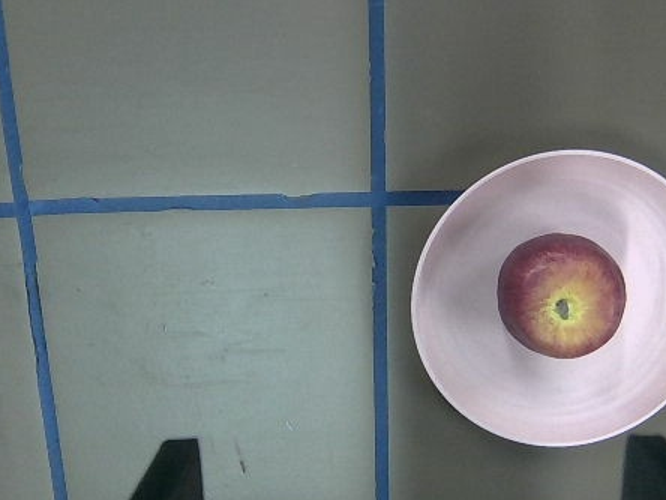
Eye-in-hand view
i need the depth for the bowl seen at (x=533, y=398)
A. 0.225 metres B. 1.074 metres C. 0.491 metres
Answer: C
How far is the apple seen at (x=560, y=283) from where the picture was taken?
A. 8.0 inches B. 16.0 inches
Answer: B
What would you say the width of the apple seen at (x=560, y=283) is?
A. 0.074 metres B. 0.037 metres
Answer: A
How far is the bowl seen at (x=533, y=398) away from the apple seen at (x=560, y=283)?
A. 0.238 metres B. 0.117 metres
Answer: B
